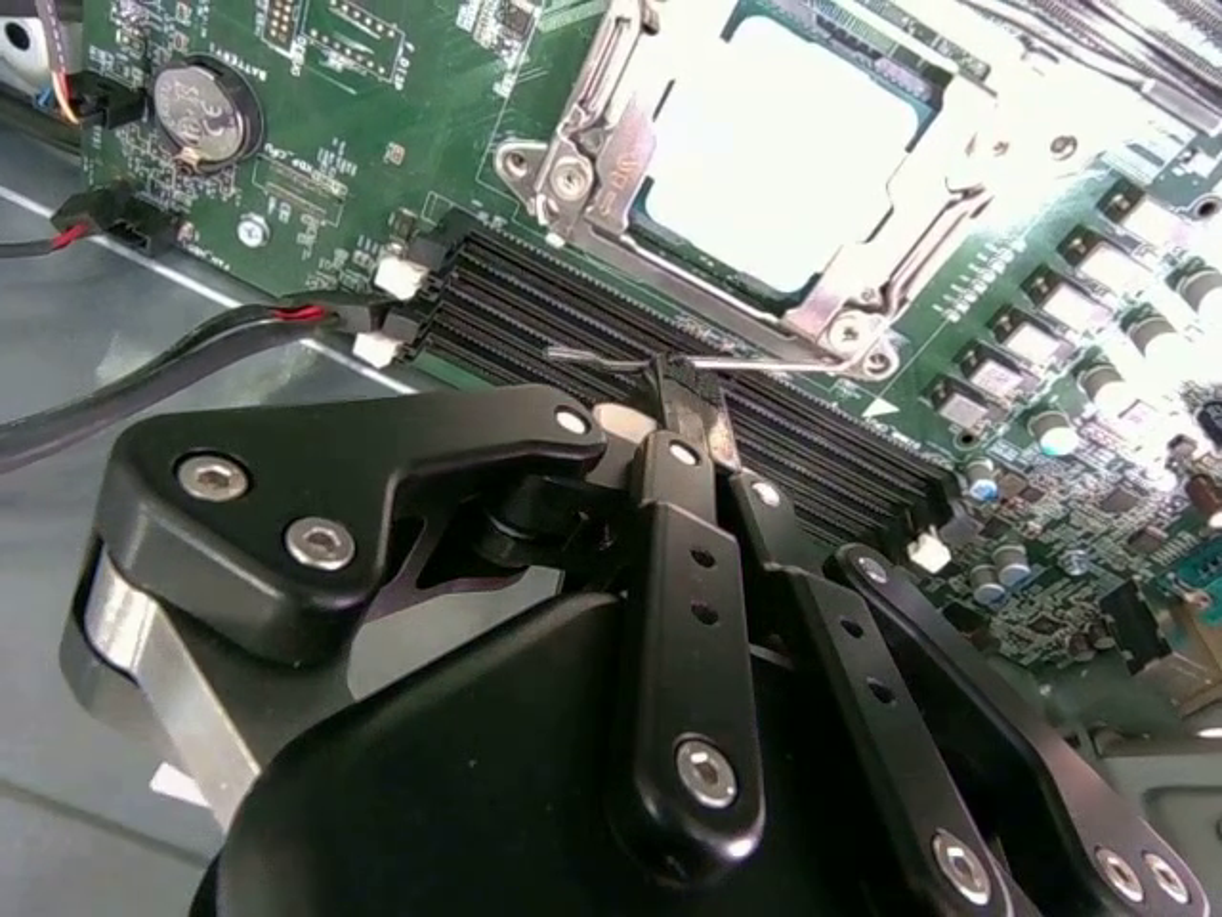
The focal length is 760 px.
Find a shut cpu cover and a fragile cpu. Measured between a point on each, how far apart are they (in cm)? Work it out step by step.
Shut cpu cover: pixel (587, 144), depth ≈ 15.4 cm
Fragile cpu: pixel (783, 144), depth ≈ 14.5 cm
Gap in the image plane ≈ 3.8 cm
Depth gap = 15.4 − 14.5 = 0.9 cm
Straight-line distance = √(gap in the image plane² + depth gap²) = √(3.8² + 0.9²) = 3.9 cm
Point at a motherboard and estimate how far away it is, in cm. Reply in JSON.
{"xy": [363, 136], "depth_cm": 16.6}
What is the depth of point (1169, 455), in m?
0.180
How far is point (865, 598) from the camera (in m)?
0.113
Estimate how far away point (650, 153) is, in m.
0.151
